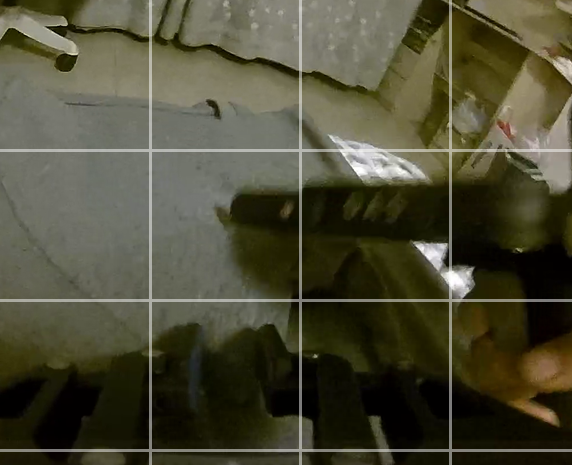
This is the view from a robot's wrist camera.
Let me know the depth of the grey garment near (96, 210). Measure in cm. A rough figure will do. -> 18 centimetres.
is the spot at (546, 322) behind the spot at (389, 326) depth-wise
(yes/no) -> No.
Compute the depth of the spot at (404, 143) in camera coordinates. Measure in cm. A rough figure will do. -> 184 centimetres.
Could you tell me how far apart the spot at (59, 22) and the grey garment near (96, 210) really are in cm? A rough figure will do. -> 145 centimetres.
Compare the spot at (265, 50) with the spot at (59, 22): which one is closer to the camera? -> The spot at (59, 22).
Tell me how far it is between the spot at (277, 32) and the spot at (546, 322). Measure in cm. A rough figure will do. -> 180 centimetres.
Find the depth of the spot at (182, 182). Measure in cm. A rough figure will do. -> 22 centimetres.
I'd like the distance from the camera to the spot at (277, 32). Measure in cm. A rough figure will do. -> 170 centimetres.
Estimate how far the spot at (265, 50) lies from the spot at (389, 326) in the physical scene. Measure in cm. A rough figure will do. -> 175 centimetres.
